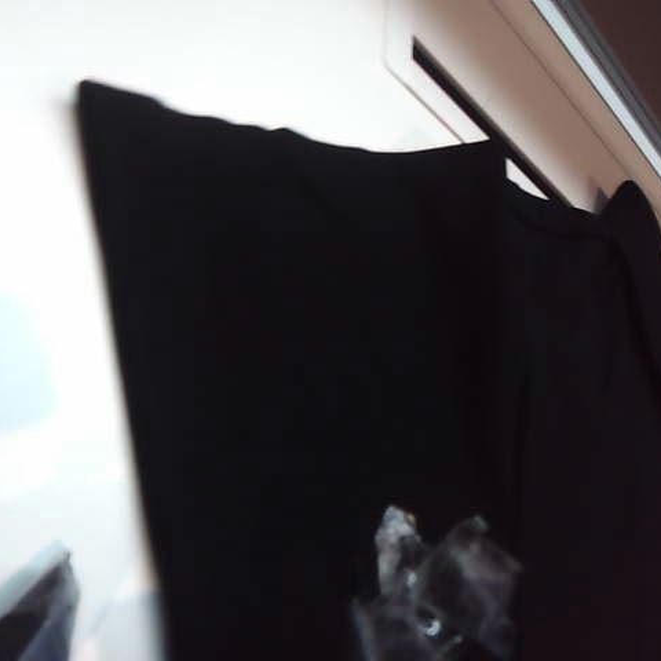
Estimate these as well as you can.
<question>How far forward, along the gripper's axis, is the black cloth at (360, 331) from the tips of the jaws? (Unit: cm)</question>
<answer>8.3 centimeters</answer>
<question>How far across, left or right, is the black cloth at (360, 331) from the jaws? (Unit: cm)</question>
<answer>Right by 3.2 centimeters</answer>
